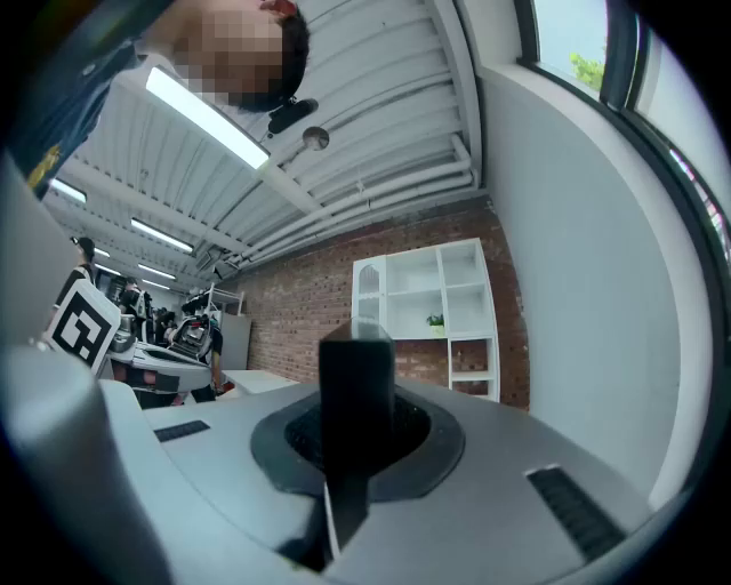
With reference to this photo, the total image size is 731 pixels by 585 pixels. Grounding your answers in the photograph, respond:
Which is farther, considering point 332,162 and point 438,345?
point 332,162

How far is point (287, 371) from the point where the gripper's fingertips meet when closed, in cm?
228.8

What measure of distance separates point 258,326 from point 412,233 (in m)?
2.587

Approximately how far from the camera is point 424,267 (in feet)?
4.630

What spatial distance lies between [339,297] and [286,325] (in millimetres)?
917

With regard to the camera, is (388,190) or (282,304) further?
(282,304)

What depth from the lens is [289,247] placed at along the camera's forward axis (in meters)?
2.314

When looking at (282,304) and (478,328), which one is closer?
(478,328)

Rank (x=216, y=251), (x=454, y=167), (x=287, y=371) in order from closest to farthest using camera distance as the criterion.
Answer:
(x=454, y=167)
(x=287, y=371)
(x=216, y=251)

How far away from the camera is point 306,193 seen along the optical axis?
5.956ft

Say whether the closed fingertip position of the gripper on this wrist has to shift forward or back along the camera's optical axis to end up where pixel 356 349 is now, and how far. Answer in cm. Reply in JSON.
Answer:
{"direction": "back", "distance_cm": 5.1}

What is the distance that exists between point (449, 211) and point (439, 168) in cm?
46.3

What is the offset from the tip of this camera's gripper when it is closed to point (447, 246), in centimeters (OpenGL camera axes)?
(59.1, 36.1, -102.9)

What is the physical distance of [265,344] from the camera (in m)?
2.275

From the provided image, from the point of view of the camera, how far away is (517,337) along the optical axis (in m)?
0.992

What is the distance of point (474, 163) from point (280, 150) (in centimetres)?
176.4

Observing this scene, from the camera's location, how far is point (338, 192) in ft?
6.101

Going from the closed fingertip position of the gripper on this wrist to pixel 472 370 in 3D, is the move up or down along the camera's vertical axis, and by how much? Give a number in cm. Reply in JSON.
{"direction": "down", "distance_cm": 54.9}

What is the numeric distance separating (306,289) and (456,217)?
186.8 centimetres

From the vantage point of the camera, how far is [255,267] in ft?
9.908

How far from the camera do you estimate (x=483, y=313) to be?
1072 millimetres

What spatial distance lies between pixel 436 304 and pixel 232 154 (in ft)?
6.625

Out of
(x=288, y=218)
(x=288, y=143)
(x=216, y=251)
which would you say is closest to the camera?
(x=288, y=143)

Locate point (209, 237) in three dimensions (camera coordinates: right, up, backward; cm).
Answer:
(-270.1, 91.7, -233.7)

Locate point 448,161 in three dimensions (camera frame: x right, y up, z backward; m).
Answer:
(0.837, 1.282, -1.394)

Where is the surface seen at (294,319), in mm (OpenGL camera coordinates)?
(-906, -381, -2105)

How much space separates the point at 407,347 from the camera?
137.5 centimetres
